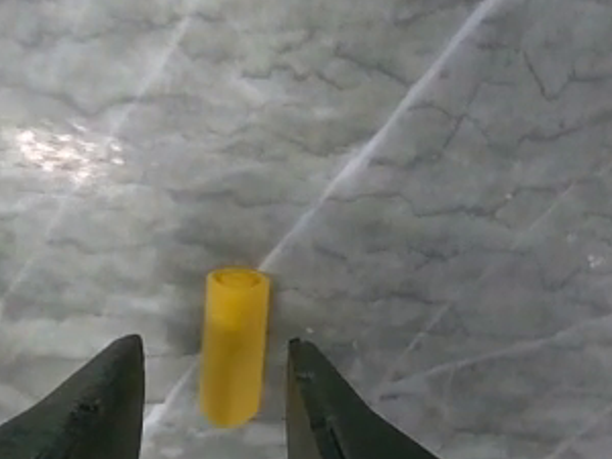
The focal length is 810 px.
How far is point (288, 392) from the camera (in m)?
0.153
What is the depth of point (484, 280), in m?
0.157
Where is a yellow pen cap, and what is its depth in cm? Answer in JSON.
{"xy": [235, 347], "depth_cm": 15.9}
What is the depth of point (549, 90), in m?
0.143
